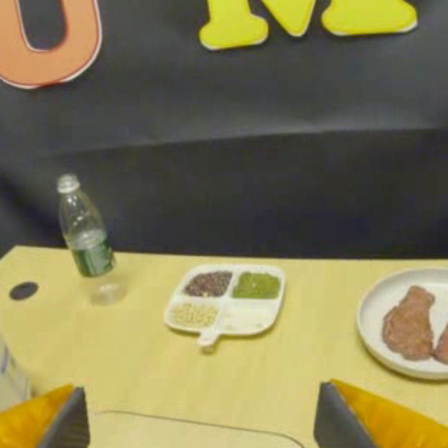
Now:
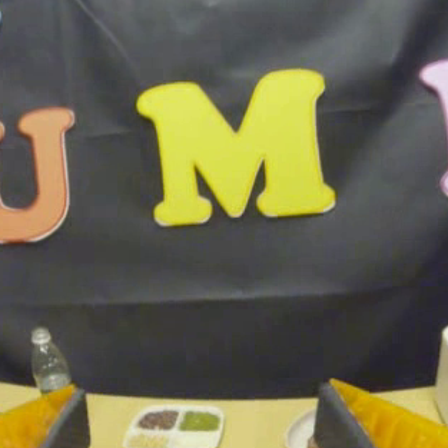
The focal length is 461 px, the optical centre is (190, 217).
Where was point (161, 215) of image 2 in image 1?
[207, 38]
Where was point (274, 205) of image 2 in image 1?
[342, 22]
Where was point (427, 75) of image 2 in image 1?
out of view
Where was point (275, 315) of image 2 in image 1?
[350, 159]
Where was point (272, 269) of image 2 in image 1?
[344, 99]
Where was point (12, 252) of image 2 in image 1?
[44, 97]
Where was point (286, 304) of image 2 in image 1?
[364, 145]
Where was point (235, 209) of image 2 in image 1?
[296, 27]
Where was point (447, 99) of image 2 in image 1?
out of view
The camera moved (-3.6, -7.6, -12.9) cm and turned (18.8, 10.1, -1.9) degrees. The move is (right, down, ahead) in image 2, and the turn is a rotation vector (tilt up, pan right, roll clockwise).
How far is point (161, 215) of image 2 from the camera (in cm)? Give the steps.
Match in image 1: (207, 38)
Lens distortion: too large to triangulate
Depth by eye ≈ 91.9 cm
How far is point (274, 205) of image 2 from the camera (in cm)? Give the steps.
Match in image 1: (342, 22)
Lens distortion: too large to triangulate
Depth by eye ≈ 88.2 cm
